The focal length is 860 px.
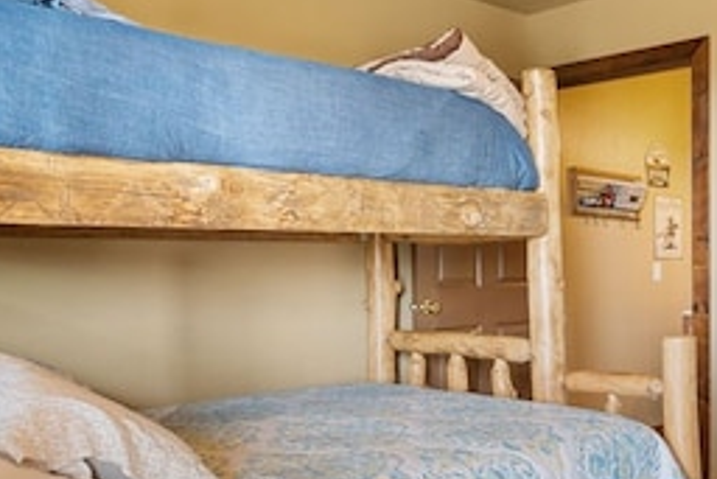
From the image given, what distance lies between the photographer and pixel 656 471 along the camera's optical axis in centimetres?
235

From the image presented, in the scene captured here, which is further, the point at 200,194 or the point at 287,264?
the point at 287,264

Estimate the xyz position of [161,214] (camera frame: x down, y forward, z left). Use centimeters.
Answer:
(-5, 195, 39)

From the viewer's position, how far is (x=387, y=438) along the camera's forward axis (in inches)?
91.2

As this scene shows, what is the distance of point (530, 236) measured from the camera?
8.90ft

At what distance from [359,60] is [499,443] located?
223cm

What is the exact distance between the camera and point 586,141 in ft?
16.0

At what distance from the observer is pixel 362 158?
7.34ft

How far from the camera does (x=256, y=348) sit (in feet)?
11.7

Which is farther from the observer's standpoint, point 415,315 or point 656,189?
point 656,189

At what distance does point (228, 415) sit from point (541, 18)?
2700 mm

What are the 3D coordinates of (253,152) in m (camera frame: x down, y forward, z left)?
(-0.19, 2.08, 0.22)

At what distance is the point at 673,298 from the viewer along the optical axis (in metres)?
5.19

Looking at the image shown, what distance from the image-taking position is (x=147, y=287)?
3.32 m

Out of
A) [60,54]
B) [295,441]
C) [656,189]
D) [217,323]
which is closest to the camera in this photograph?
[60,54]

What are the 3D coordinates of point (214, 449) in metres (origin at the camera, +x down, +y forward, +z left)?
(0.54, 2.30, 0.35)

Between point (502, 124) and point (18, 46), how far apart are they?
1.31m

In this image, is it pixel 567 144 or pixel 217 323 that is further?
pixel 567 144

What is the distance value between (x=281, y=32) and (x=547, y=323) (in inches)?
66.2

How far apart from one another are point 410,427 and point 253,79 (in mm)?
1035

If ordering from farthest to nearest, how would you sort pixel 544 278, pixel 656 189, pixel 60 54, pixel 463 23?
pixel 656 189 > pixel 463 23 > pixel 544 278 > pixel 60 54

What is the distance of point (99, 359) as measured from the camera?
10.5 feet

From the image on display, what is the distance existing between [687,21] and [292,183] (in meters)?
2.43
